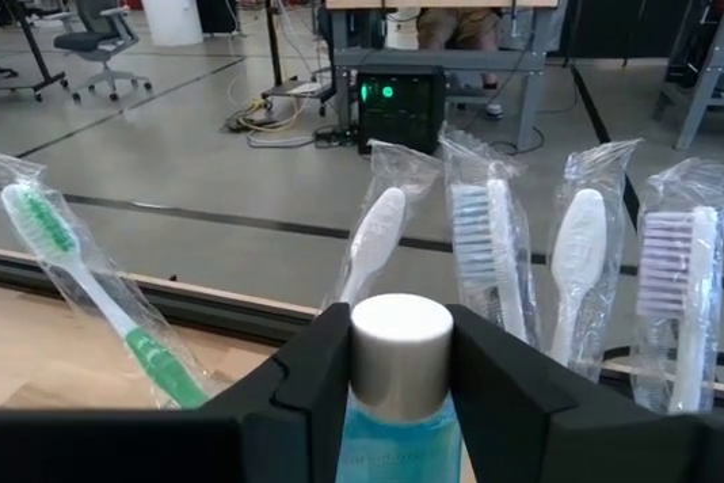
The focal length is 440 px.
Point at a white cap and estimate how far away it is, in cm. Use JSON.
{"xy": [401, 323], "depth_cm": 9.3}
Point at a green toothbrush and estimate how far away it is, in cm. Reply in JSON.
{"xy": [46, 232], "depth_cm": 15.8}
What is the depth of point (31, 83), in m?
4.272
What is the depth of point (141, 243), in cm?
204.0
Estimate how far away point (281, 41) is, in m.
3.963
